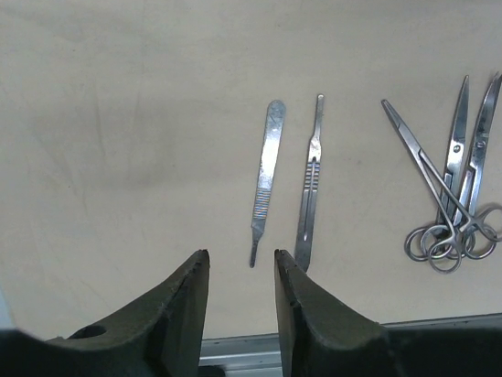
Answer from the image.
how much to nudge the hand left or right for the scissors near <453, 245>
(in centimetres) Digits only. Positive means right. 15.3
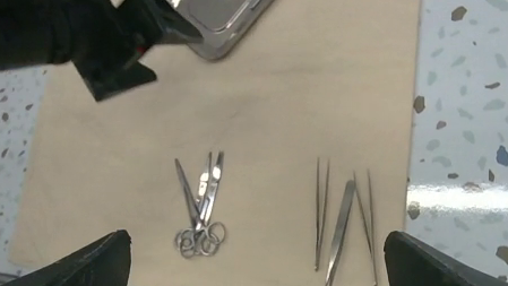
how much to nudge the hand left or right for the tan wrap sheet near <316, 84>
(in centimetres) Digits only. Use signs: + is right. 6.8
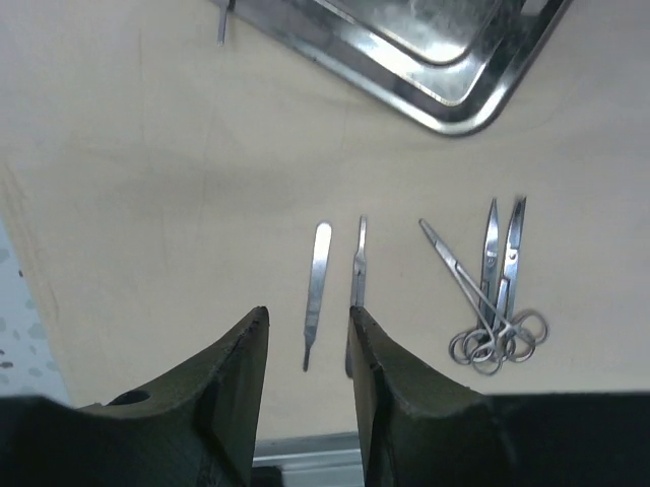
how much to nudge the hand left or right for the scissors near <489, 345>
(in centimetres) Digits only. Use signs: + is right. 13.4
